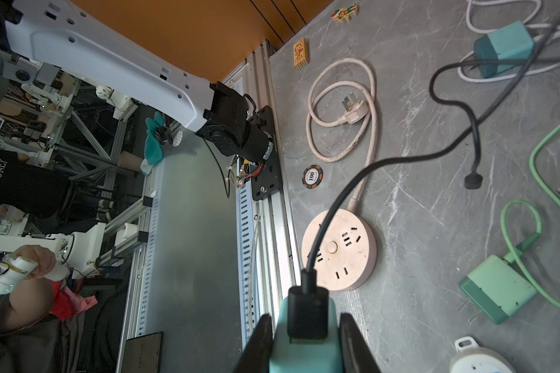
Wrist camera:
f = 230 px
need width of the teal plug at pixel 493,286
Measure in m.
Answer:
around 0.044 m
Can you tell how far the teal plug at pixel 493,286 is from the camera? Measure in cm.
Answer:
around 21.1 cm
